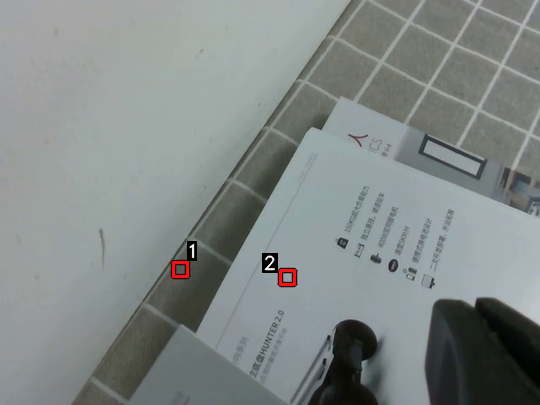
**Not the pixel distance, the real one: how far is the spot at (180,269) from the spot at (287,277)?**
7.3 centimeters

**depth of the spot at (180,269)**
33.7 centimeters

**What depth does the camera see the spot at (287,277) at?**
31.8 centimeters

